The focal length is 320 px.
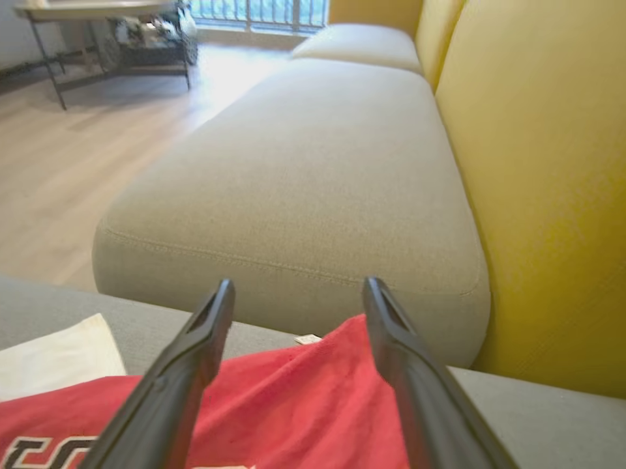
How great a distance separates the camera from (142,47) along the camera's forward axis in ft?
7.570

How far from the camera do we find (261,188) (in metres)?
0.460

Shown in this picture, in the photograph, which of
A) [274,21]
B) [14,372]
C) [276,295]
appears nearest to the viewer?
[14,372]

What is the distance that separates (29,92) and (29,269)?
175.4 cm

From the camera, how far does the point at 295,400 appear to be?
8.35 inches

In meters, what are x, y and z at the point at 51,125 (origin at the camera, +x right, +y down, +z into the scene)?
(-1.252, -0.528, 1.493)

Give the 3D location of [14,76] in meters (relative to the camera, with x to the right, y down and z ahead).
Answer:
(-2.053, -1.097, 2.111)

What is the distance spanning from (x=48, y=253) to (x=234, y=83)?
1.755 metres

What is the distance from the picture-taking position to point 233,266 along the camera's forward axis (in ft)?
1.278

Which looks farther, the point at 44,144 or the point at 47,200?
the point at 44,144

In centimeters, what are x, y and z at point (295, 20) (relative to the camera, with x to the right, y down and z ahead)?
(-16.9, -204.8, 322.6)

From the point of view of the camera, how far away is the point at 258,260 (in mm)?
391

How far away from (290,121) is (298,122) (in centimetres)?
1.8

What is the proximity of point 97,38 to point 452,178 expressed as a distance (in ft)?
8.547

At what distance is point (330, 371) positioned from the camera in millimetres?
232

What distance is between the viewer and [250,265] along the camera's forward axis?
39.0 cm

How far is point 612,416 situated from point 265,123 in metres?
0.644

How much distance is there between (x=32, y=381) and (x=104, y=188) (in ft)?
3.500

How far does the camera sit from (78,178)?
112.7 cm

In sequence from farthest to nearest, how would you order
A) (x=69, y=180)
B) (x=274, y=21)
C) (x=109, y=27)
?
(x=274, y=21) → (x=109, y=27) → (x=69, y=180)

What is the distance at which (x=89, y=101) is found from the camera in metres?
1.776

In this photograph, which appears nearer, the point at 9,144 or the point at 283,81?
the point at 283,81

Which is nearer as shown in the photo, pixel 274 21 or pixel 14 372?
pixel 14 372
